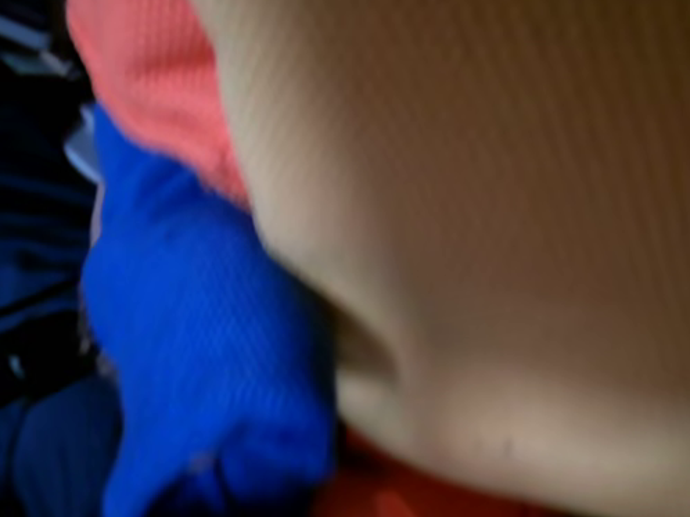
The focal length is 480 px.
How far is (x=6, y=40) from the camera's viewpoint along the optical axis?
21.80 inches

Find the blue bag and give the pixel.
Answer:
(211,384)

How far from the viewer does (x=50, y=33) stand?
22.71 inches

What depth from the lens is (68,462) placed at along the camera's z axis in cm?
34.2

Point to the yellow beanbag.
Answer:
(527,203)

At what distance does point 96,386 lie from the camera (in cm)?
33.2

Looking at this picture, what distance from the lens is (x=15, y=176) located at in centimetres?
57.7

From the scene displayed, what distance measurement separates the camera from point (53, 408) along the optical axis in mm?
344

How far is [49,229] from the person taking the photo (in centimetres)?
54.6
